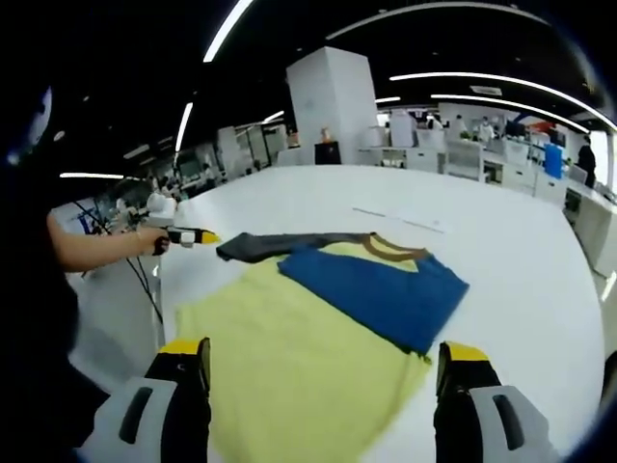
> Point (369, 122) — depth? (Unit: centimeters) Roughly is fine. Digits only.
282
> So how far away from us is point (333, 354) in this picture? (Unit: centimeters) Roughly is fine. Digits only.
22
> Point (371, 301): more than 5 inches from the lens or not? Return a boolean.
True
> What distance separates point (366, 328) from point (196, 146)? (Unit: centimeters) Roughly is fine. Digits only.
598
